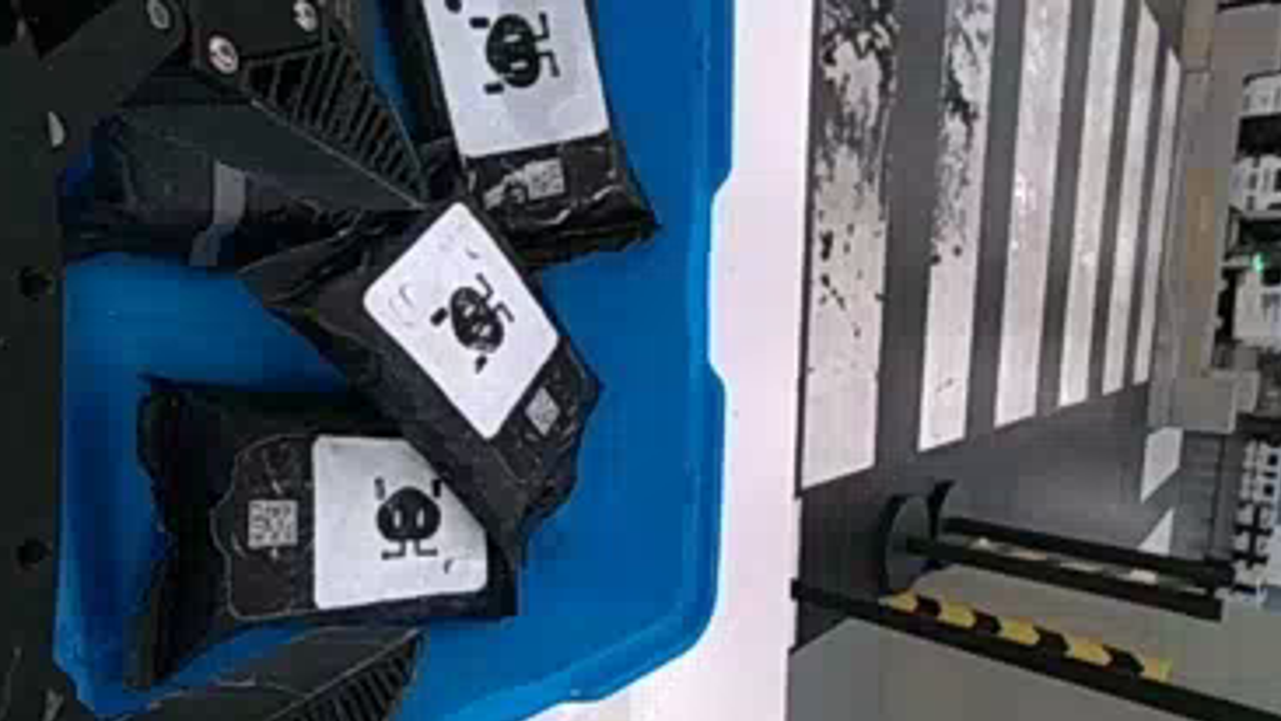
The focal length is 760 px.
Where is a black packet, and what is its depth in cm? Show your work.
Location: (323, 533)
Edge pixels: (168, 535), (500, 549)
Size in pixels = √((500 - 168)² + (549 - 535)²) = 332 px
True size ≈ 10.9 cm
Depth = focal length × true size / size in pixels = 760 × 10.9 / 332 = 25.0 cm
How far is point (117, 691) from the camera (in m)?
0.22
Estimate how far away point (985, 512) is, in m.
3.15
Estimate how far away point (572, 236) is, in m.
0.30
